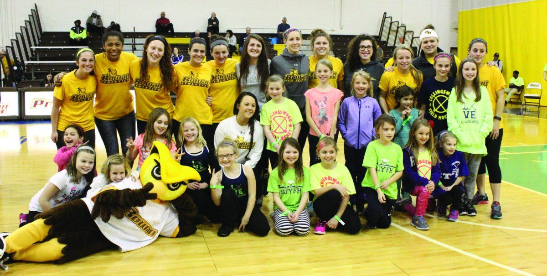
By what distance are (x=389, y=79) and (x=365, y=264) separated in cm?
196

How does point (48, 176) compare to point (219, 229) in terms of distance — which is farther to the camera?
point (48, 176)

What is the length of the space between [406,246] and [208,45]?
12.6 meters

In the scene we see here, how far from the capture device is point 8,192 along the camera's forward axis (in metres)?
4.90

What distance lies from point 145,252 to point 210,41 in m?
11.1

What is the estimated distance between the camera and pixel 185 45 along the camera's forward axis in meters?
14.6

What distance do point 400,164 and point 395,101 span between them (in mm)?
789

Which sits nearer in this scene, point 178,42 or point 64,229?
point 64,229

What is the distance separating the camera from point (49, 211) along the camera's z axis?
10.1ft

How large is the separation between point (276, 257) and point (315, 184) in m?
0.81

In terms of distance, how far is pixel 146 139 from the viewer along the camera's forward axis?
3852mm

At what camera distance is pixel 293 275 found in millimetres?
2900

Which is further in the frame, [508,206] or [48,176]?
[48,176]

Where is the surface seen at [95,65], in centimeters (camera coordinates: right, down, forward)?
(-161, -66, 407)

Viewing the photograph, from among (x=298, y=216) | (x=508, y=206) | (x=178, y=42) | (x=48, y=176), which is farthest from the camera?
(x=178, y=42)

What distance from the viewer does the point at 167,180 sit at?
3512 mm

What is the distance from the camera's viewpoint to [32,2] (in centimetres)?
1459

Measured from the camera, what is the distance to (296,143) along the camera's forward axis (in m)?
3.74

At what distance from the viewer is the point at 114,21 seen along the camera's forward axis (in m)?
15.2

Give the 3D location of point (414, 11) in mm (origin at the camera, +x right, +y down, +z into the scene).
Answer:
(5471, -4913, 17625)

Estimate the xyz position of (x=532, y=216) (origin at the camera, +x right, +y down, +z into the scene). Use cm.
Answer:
(236, 71, 412)

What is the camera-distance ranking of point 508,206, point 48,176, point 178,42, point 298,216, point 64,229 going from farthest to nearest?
1. point 178,42
2. point 48,176
3. point 508,206
4. point 298,216
5. point 64,229

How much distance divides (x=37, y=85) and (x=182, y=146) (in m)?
9.55
